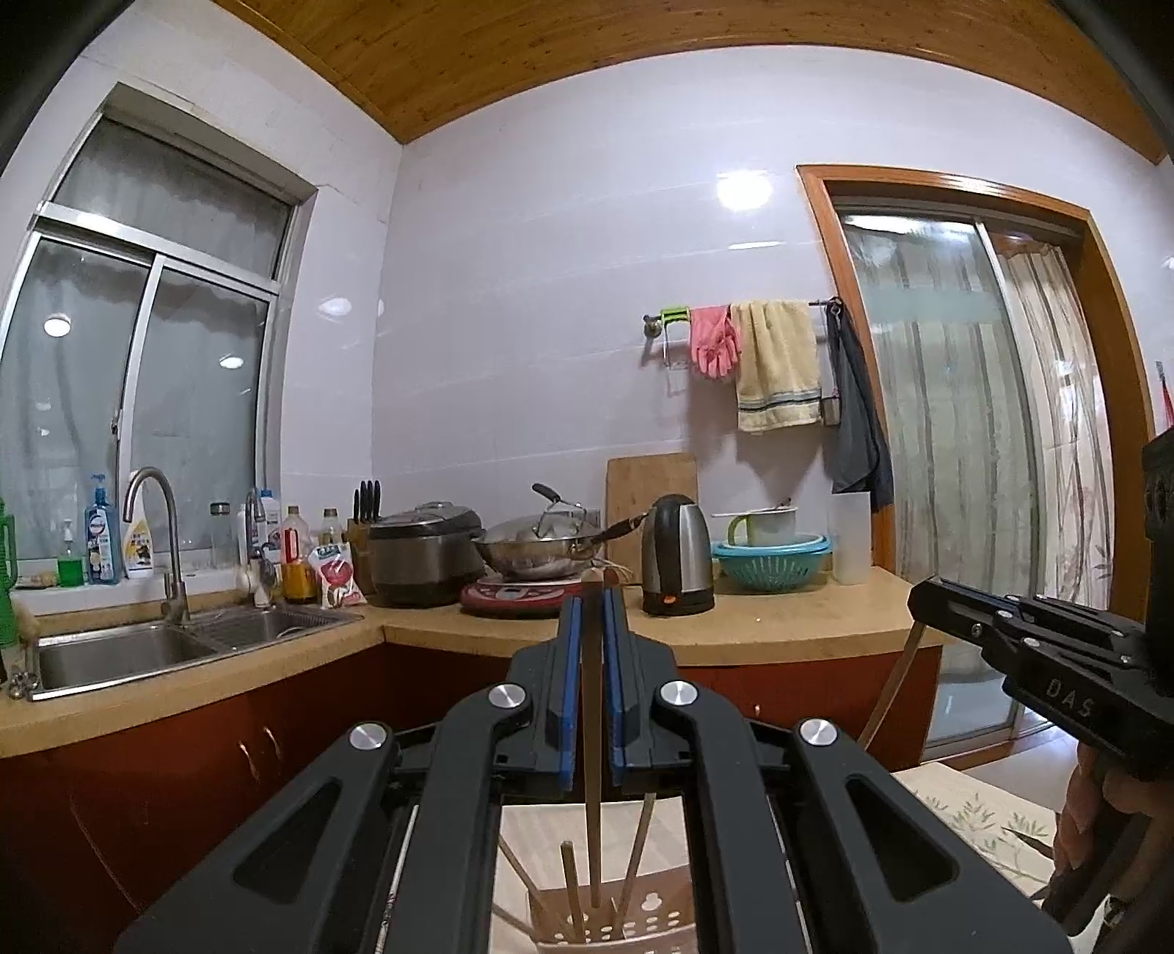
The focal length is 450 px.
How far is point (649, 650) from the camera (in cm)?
9.6
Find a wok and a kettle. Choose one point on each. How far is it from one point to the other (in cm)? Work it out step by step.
Wok: pixel (540, 551), depth ≈ 98.1 cm
Kettle: pixel (677, 555), depth ≈ 83.7 cm
Difference in the image plane ≈ 27.5 cm
Depth difference = 98.1 − 83.7 = 14.4 cm
Distance = √(difference in the image plane² + depth difference²) = √(27.5² + 14.4²) = 31.0 cm
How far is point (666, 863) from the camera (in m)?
0.391
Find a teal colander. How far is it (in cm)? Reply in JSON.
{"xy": [771, 562], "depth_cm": 90.2}
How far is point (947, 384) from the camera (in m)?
1.180
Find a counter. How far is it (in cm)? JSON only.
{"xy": [734, 624], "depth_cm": 74.6}
